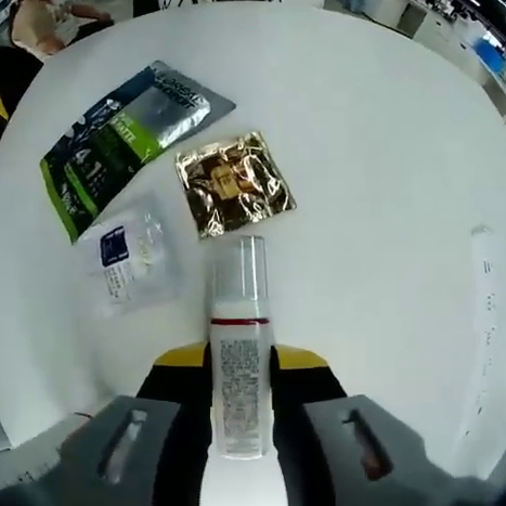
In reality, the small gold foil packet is six centimetres wide.
